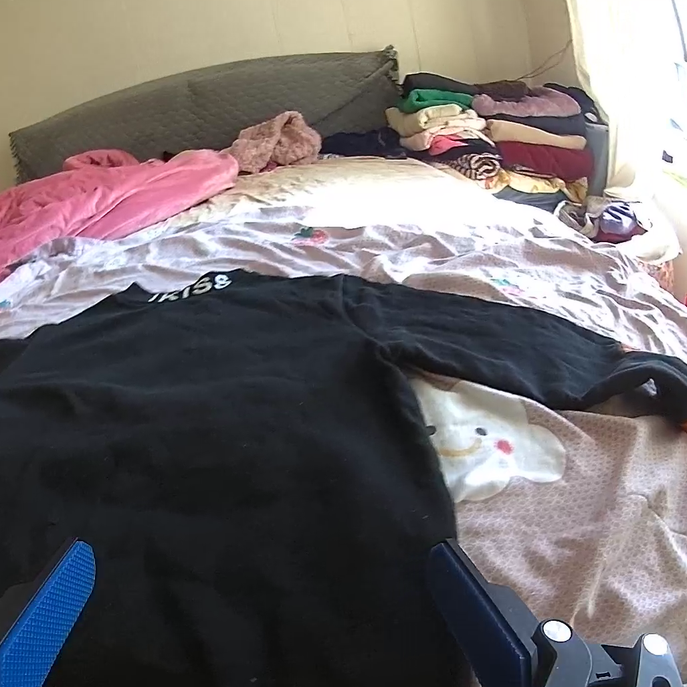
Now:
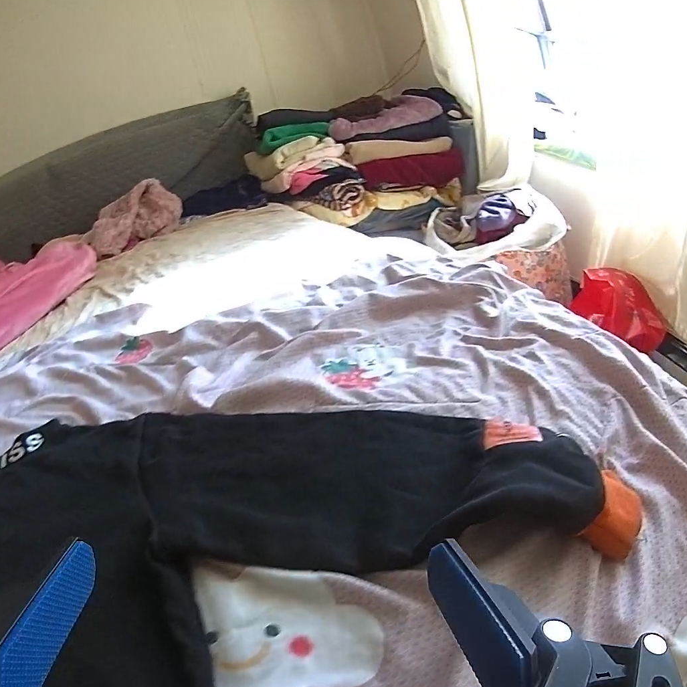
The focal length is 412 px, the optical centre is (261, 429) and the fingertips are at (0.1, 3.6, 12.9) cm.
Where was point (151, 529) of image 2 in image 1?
[374, 343]
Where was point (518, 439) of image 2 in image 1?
[645, 353]
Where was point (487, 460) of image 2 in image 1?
[625, 358]
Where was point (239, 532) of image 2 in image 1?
[455, 356]
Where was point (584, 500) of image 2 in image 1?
out of view
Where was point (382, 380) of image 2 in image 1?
[539, 299]
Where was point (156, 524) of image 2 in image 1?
[377, 341]
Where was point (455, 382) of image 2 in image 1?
[596, 315]
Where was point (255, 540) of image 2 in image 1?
[470, 363]
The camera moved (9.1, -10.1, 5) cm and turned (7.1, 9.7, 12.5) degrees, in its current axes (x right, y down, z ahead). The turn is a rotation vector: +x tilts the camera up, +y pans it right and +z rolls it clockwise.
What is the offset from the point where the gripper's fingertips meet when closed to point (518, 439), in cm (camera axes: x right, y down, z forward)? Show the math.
Match in image 1: (645, 353)
Lens distortion: too large to triangulate
Depth by eye: about 22.8 cm
Right of the camera: about 16.5 cm
Down from the camera: about 0.6 cm
From the fingertips = (right, down, depth) - fingertips = (16.5, 0.6, 22.8) - (0.1, 3.6, 12.9) = (16.4, -3.0, 9.9) cm
Is that point where the fingertips would close? no
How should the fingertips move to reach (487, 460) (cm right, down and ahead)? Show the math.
Match in image 1: (625, 358)
Lens distortion: too large to triangulate
Depth by eye: about 22.6 cm
Right of the camera: about 13.9 cm
Down from the camera: about 1.9 cm
From the fingertips = (right, down, depth) - fingertips = (13.9, 1.9, 22.6) - (0.1, 3.6, 12.9) = (13.8, -1.7, 9.7) cm
Is that point where the fingertips would close? no
